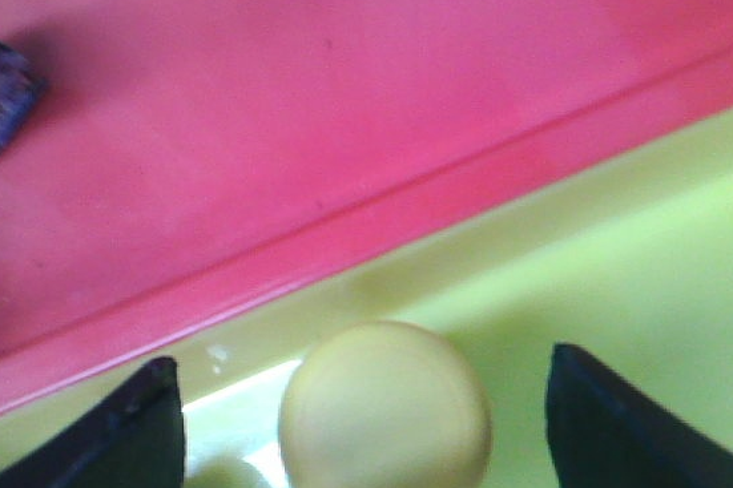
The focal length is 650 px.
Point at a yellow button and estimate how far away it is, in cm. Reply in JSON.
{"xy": [385, 430], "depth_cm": 11.6}
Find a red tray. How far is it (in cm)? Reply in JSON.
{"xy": [273, 93], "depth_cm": 21.8}
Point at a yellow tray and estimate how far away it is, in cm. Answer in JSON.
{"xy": [657, 265], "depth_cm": 19.4}
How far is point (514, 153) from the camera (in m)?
0.175
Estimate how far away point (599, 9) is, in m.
0.216
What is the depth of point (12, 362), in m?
0.172
